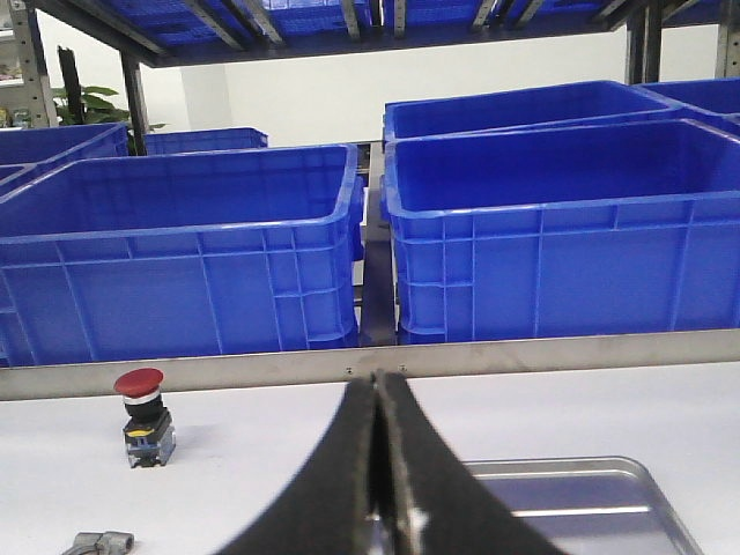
How much does the wrist need to advance for the fingertips to be even with the red-capped push button located at column 140, row 382? [centimeters] Round it.
=> Approx. 31 cm.
to reach the red-capped push button located at column 140, row 382 do the jaws go right? (Y/N)
=> N.
